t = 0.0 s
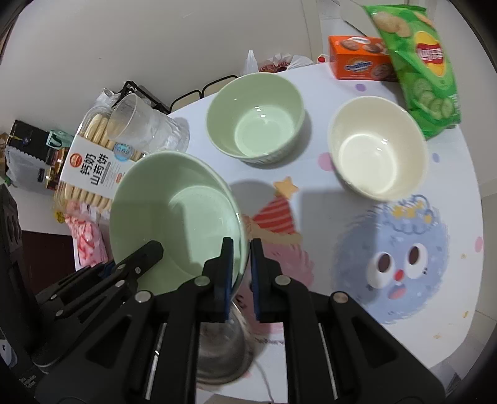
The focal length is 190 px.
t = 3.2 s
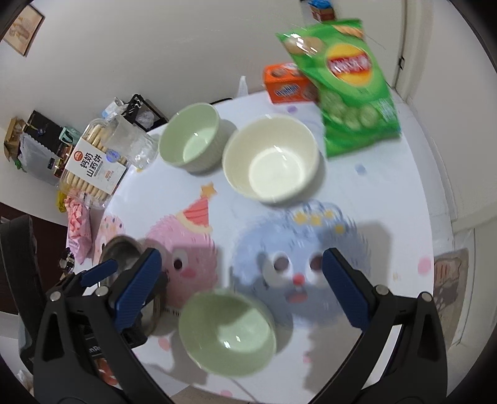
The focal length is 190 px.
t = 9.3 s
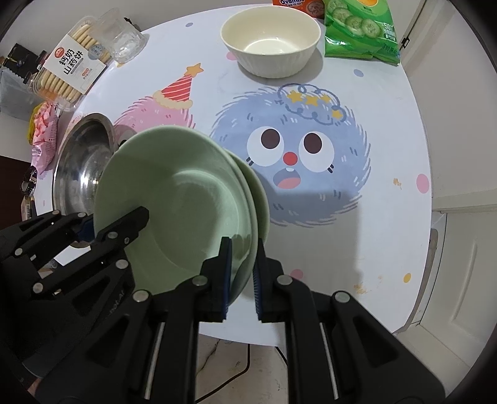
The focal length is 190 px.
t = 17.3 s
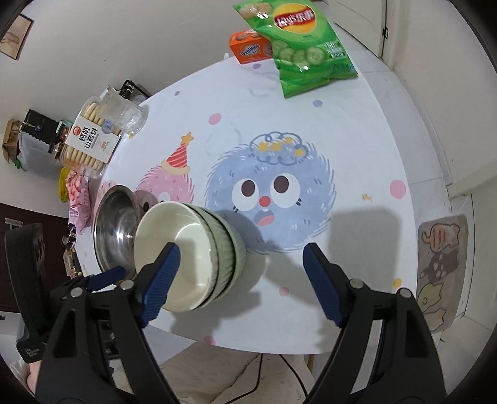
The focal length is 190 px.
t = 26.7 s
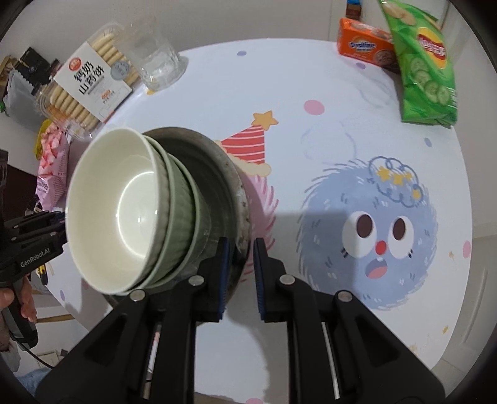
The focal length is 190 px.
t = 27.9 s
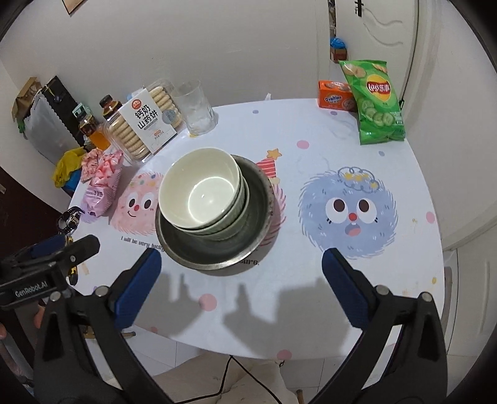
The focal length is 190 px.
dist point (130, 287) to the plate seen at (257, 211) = 23.2cm
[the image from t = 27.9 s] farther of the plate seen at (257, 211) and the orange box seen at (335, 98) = the orange box
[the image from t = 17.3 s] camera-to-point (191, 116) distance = 34.5cm
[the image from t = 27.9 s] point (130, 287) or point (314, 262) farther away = point (314, 262)
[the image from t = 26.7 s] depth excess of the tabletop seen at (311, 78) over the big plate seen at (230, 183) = 7.7cm
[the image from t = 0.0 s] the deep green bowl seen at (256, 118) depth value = 26.5cm
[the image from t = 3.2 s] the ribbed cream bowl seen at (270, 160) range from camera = 28.2cm
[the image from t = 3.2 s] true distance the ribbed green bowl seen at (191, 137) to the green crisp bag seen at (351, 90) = 28.6cm
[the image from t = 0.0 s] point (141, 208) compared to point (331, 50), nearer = point (141, 208)
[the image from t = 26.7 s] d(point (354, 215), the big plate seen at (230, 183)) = 12.7cm
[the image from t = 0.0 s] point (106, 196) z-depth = 29.7cm
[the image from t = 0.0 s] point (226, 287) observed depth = 7.8cm
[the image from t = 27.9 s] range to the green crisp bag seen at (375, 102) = 27.7cm
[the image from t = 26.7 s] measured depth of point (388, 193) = 16.0cm
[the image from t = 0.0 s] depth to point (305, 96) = 24.2cm
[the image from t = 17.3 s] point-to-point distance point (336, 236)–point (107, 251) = 42.8cm
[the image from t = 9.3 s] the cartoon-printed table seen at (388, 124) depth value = 17.3cm
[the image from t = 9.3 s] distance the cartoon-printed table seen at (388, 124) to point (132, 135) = 34.9cm
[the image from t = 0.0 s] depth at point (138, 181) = 13.9cm
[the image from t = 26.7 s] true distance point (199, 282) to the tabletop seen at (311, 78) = 26.6cm
